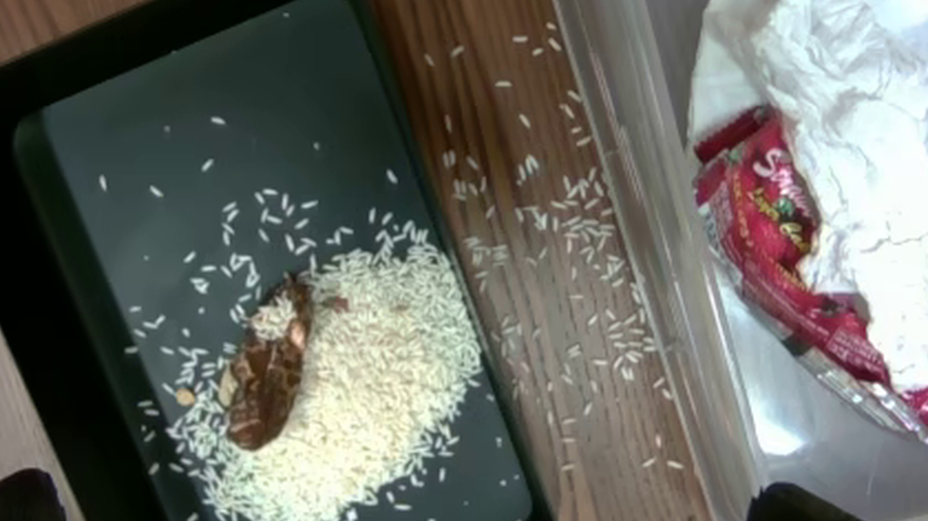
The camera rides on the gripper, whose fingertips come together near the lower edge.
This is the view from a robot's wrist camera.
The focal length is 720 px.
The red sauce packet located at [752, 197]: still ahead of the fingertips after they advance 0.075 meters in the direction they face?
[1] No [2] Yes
2
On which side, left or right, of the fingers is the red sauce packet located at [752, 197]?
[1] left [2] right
2
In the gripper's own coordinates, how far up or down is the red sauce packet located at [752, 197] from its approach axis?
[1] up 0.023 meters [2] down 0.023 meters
2
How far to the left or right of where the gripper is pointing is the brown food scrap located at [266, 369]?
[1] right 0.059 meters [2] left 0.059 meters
2
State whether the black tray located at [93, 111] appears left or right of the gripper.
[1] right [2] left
2
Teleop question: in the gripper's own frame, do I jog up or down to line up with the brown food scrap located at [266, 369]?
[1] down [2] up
1
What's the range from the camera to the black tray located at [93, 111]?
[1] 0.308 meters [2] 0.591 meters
1
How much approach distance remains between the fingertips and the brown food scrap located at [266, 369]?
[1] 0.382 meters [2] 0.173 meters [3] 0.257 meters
2
